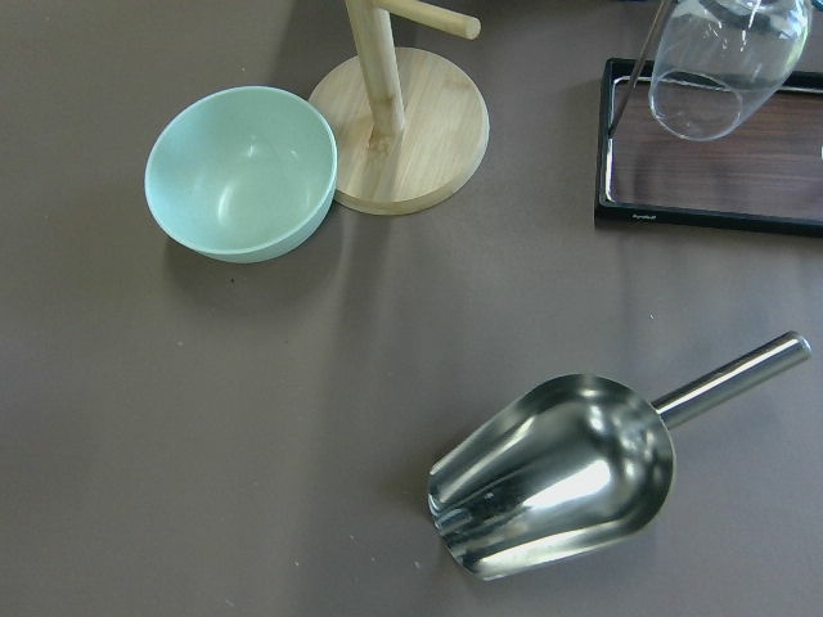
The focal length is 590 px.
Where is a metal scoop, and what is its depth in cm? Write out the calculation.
Position in the image: (567, 472)
Edges: (604, 378), (648, 522)
Span in the image = √((648 − 604)² + (522 − 378)²) = 151 px
Actual span ≈ 8.3 cm
Depth = focal length × actual span ÷ span in the image = 590 × 8.3 ÷ 151 = 32.4 cm
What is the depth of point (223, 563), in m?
0.376
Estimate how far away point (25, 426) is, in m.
0.416
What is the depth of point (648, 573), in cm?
35.6
